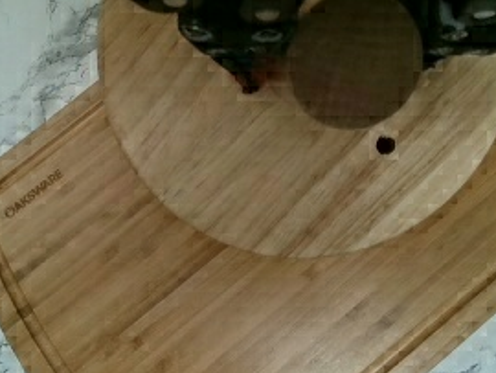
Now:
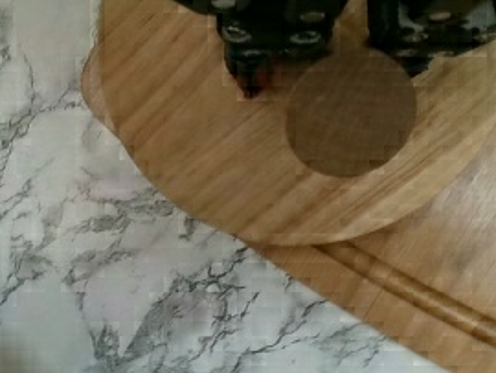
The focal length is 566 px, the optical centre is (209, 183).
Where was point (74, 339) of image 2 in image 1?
out of view
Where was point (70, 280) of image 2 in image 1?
out of view
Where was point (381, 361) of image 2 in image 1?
out of view
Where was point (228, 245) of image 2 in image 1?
[3, 331]
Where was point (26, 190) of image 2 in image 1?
out of view
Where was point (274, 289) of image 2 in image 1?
[18, 370]
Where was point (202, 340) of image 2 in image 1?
out of view
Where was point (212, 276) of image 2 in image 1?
out of view
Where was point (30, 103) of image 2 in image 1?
out of view
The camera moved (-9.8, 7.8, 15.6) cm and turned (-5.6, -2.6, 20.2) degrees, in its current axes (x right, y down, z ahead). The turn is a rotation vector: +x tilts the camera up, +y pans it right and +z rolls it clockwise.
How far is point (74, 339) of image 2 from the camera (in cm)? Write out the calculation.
Same point in image 1: out of view, so can't triangulate
Depth by eye ≈ 27.8 cm
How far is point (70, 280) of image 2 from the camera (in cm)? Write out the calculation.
Same point in image 1: out of view, so can't triangulate
Depth by eye ≈ 28.2 cm
